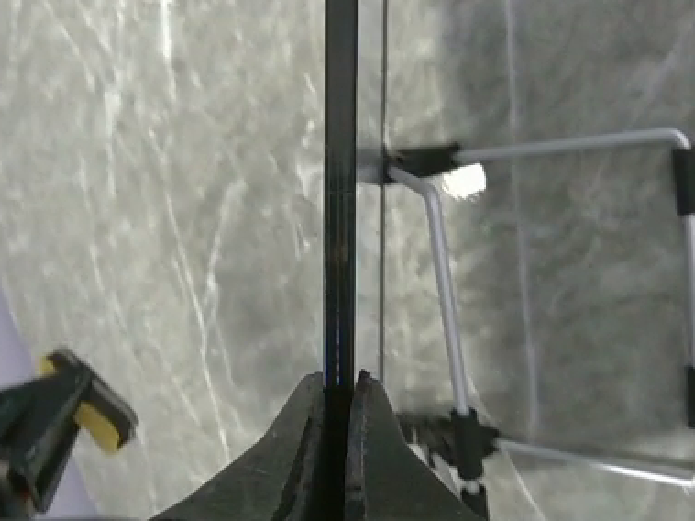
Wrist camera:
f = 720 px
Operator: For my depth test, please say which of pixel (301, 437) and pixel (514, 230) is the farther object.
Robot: pixel (514, 230)
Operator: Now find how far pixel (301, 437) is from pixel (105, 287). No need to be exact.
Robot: 569 mm
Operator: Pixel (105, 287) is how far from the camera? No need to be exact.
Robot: 638 mm
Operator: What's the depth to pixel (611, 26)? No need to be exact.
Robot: 289 mm
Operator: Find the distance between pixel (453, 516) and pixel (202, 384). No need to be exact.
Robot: 513 mm
